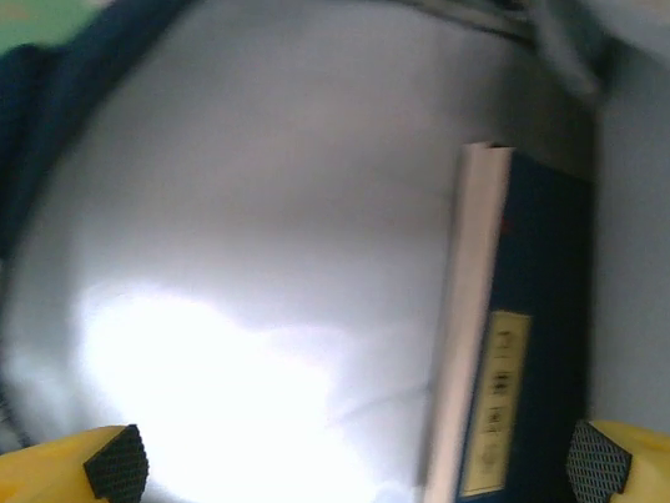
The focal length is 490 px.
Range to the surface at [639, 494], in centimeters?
7.0
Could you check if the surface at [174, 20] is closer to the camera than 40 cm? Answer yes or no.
Yes
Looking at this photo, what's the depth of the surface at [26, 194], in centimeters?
18.9
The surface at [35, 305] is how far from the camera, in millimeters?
191
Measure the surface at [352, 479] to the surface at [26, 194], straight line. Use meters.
0.207
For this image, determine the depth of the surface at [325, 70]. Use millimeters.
267
